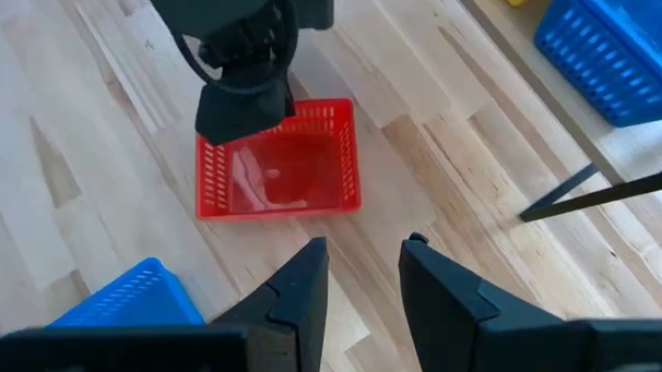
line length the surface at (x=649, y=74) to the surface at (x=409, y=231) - 23 centimetres
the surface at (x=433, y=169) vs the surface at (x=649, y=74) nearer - the surface at (x=649, y=74)
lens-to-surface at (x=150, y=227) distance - 38 centimetres
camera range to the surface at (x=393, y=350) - 35 centimetres
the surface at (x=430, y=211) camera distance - 39 centimetres
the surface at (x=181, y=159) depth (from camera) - 39 centimetres
